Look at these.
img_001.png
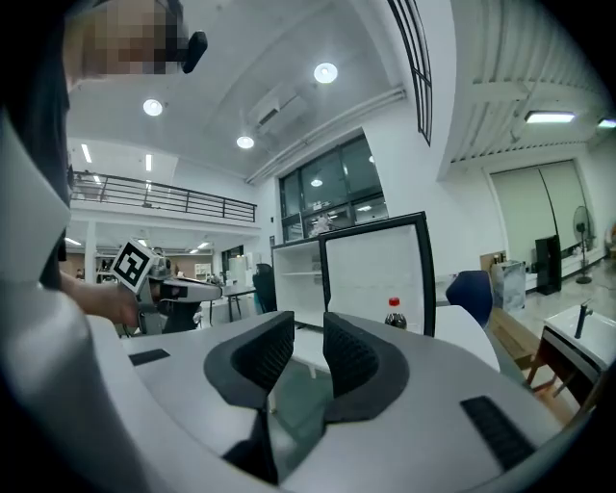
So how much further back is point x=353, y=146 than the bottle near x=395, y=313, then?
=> 3.42 m
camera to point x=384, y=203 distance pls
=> 3.29 m
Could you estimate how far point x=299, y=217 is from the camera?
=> 4.87 m
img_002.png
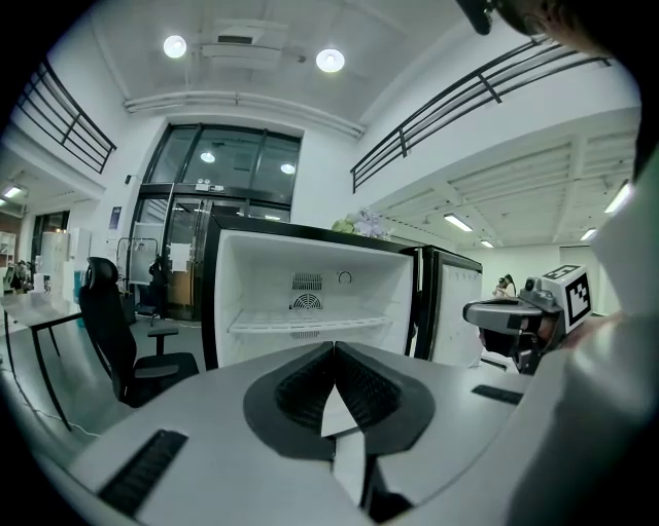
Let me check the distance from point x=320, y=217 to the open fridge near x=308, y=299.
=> 2.98 m
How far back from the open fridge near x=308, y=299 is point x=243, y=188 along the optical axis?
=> 2.43 m
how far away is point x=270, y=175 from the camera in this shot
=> 3.09 m
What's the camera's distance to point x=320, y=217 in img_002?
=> 3.22 m
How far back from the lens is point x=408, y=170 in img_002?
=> 1.90 m
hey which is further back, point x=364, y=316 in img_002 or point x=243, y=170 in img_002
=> point x=243, y=170 in img_002
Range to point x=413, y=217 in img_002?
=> 3.50 m
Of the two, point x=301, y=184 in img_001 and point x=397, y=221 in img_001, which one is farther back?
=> point x=301, y=184 in img_001
